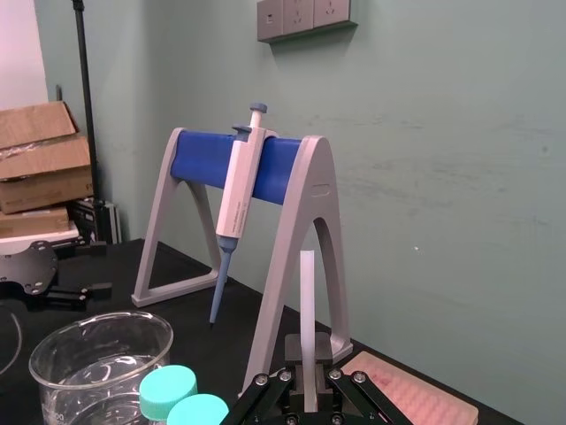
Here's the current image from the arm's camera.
- I want to know how far the spot at pixel <474, 70> is from the camera. Give it in centimetres. Leave out the unit.
= 57.2
- Can you tell how far the spot at pixel <498, 239> is from the camera in centimetres? Leave out the unit.
= 58.7
- How much distance separates the camera from the spot at pixel <528, 172> in centimetres? Leave out the unit.
= 54.4
- Compare the depth of the spot at pixel <120, 247> and the spot at pixel <337, 324>. Which is farther?
= spot at pixel <120, 247>
- Let me know the depth of the spot at pixel <92, 150>. Give it in centimetres. Leave out the unit.
= 106.8
